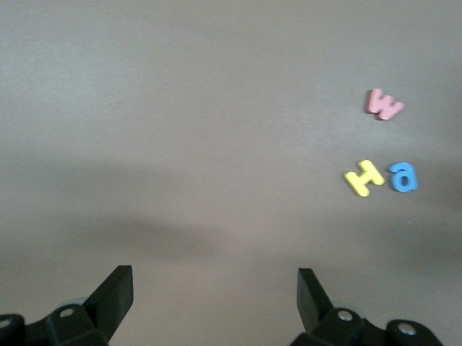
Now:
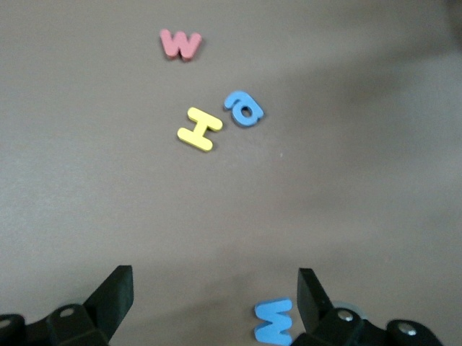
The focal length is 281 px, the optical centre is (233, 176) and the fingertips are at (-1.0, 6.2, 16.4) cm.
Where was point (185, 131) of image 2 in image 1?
[353, 175]
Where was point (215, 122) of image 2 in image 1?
[378, 179]
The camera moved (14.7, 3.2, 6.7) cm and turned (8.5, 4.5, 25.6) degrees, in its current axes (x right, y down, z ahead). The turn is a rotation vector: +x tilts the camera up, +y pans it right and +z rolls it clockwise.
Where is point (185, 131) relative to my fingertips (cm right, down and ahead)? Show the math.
In image 1: (353, 175)
Lens distortion: small
Corrected for the turn = (353, 175) rotated by (-8.5, -4.5, -25.6) degrees = (325, 169)
Parallax in x = 325 − 185 = 140 px
Pixels from centre = 325 − 233 = 92 px
Depth = (focal length × move right − pixels from centre × move ahead) / parallax = (281 × 14.7 − 92 × 6.7) / 140 = (4130.7 − 616.4) / 140 = 3514.3 / 140 = 25.1 cm
Right of the camera = (x − centre x) × depth / focal length = (185 − 233) × 25.1 / 281 = -4.3 cm
Down from the camera = (y − centre y) × depth / focal length = (131 − 176) × 25.1 / 281 = -4.0 cm
Offset = (right, down, depth) − fingertips = (-4.3, -4.0, 25.1) − (-1.0, 6.2, 16.4) = (-3.3, -10.2, 8.7) cm
Is that point where the fingertips would close? no
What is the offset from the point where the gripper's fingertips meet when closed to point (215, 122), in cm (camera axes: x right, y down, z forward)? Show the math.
In image 1: (378, 179)
Lens distortion: small
Corrected for the turn = (378, 179) rotated by (-8.5, -4.5, -25.6) degrees = (348, 163)
Parallax in x = 348 − 215 = 133 px
Pixels from centre = 348 − 233 = 115 px
Depth = (focal length × move right − pixels from centre × move ahead) / parallax = (281 × 14.7 − 115 × 6.7) / 133 = (4130.7 − 770.5) / 133 = 3360.2 / 133 = 25.3 cm
Right of the camera = (x − centre x) × depth / focal length = (215 − 233) × 25.3 / 281 = -1.6 cm
Down from the camera = (y − centre y) × depth / focal length = (122 − 176) × 25.3 / 281 = -4.9 cm
Offset = (right, down, depth) − fingertips = (-1.6, -4.9, 25.3) − (-1.0, 6.2, 16.4) = (-0.6, -11.1, 8.9) cm
Is that point where the fingertips would close? no
